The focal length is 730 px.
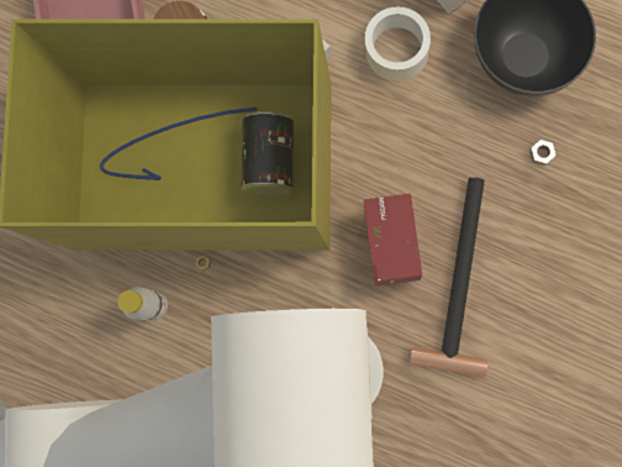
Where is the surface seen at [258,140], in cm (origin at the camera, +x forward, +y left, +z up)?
(105.7, 7.3, 13.2)

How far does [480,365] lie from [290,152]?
410mm

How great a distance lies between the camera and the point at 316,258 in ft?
3.606

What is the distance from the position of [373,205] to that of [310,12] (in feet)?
1.131

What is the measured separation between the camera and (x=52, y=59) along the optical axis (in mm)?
1061

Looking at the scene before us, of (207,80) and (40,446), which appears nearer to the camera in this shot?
(40,446)

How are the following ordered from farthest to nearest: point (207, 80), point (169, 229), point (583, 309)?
point (207, 80) → point (583, 309) → point (169, 229)

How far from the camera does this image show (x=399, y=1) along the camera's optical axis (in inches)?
45.20

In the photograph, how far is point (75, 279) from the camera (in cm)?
113.1

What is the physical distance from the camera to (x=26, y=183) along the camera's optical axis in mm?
983

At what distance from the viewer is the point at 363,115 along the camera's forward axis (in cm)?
112.6

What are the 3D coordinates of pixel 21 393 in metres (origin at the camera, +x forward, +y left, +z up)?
(1.113, 0.419, -0.234)

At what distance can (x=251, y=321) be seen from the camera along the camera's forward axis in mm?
454

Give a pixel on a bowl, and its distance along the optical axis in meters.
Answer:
[534,36], 1.114 meters

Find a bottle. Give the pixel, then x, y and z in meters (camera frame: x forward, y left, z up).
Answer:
[143, 304], at (1.027, 0.226, -0.097)

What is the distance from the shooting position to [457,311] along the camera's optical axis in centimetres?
104.0

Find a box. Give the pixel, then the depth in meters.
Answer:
(393,240), 1.013 meters

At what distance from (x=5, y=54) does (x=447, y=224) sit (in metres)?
0.730

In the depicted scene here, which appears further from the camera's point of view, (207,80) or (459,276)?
(207,80)

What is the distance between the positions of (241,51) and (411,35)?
11.13 inches
